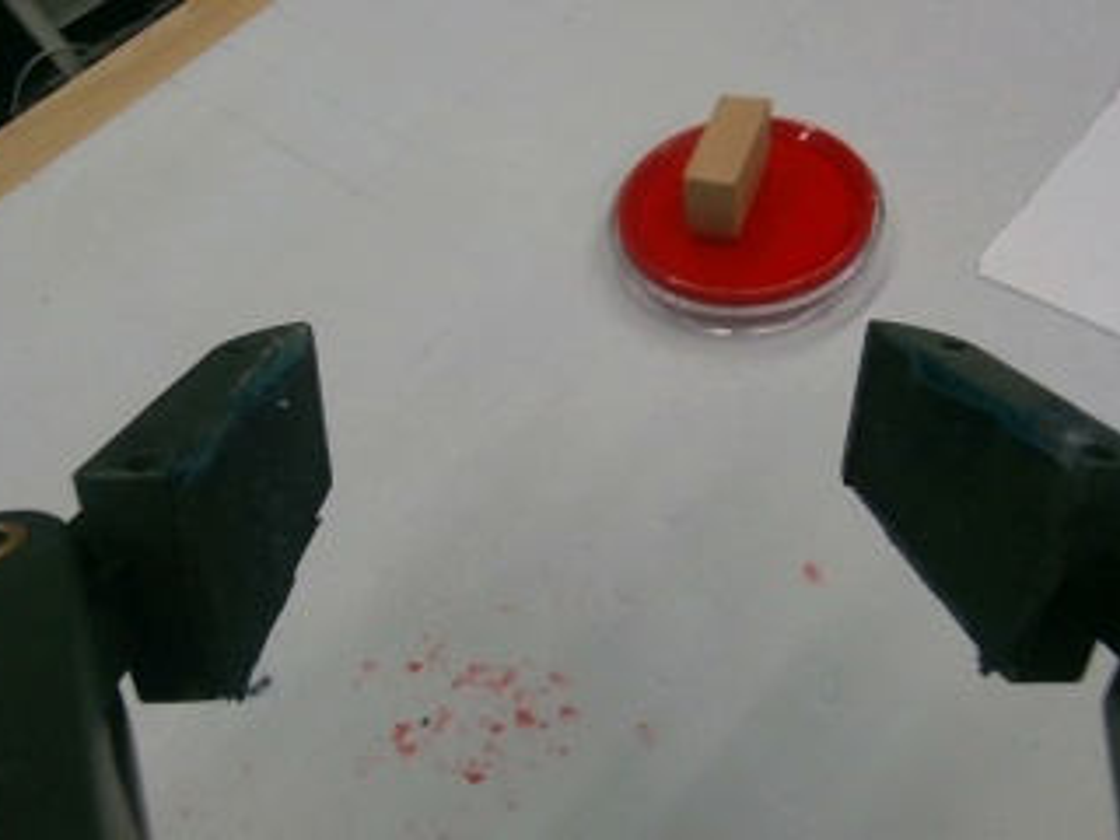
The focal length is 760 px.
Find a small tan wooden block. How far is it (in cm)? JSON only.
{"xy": [722, 173], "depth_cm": 20.1}
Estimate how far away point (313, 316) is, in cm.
25.8
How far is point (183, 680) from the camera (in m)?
0.08
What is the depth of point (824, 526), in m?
0.18
